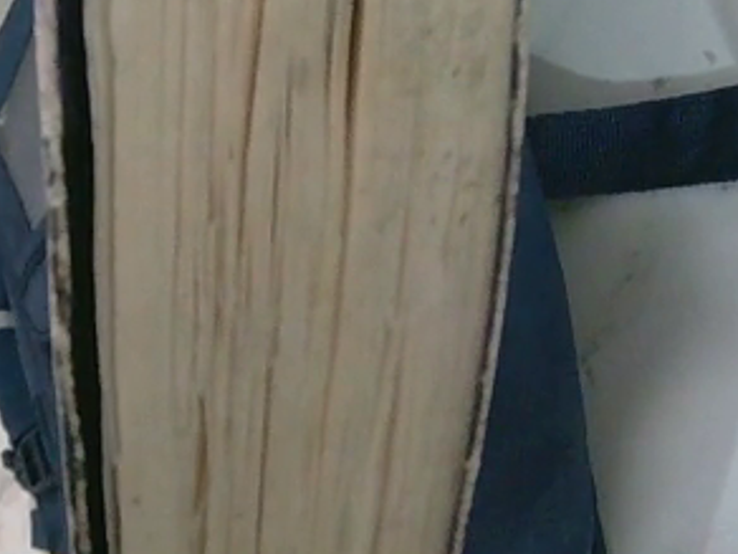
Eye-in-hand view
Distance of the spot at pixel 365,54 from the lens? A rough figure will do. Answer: about 0.05 meters
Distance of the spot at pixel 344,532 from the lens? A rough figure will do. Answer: about 0.05 meters
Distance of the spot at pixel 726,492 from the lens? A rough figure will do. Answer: about 0.25 meters
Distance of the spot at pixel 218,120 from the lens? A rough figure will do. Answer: about 0.05 meters
